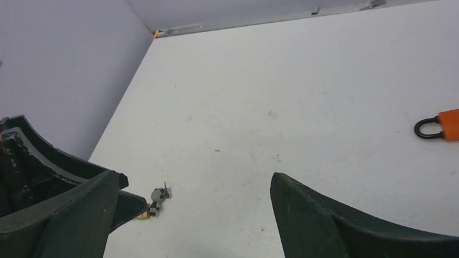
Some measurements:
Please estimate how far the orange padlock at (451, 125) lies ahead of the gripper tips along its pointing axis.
around 17.2 cm
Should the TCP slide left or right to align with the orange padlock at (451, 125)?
right
